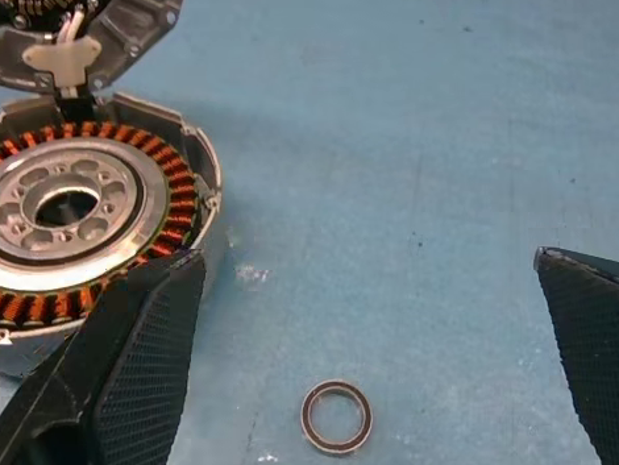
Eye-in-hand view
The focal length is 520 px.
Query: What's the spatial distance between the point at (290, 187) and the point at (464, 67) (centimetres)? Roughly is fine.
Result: 13 centimetres
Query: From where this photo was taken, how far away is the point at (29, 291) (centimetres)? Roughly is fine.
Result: 15 centimetres
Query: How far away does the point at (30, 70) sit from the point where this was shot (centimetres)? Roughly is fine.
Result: 17 centimetres
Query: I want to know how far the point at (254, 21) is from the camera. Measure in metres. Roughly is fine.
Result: 0.29 metres
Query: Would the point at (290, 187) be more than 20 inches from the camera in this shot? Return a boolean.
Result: False
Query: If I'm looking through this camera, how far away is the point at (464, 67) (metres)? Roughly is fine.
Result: 0.27 metres
